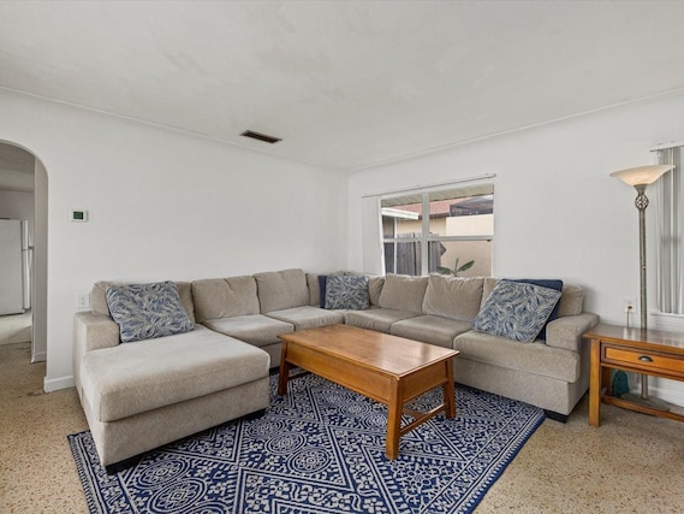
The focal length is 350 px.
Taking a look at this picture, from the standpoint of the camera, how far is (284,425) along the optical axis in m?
2.34

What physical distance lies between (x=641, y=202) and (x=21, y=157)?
6280mm

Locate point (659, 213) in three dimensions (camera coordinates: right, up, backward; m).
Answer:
(2.41, 0.33, -2.60)

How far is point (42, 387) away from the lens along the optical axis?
2986mm

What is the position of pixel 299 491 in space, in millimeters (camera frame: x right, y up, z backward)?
(-201, -1132, -1705)

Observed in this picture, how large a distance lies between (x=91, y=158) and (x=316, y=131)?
1.98m

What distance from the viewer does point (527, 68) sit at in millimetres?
2211

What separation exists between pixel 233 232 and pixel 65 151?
160 cm

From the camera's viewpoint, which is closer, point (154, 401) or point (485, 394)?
point (154, 401)

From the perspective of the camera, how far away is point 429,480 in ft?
5.82

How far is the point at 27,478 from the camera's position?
1.84 meters

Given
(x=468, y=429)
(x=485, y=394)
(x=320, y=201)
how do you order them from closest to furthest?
(x=468, y=429) < (x=485, y=394) < (x=320, y=201)

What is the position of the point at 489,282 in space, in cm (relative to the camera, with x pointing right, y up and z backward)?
(143, -24, -334)

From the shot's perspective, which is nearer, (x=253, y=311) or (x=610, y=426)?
(x=610, y=426)

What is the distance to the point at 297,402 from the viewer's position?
2.68 m

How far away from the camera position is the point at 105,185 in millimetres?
3154

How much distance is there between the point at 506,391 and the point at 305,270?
285 cm

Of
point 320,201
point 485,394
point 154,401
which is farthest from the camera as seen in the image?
point 320,201

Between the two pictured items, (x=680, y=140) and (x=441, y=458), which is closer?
(x=441, y=458)

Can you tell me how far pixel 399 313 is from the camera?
149 inches

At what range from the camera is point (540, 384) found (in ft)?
7.99

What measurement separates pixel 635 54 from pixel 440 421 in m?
2.56

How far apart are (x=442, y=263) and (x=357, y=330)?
5.71 feet
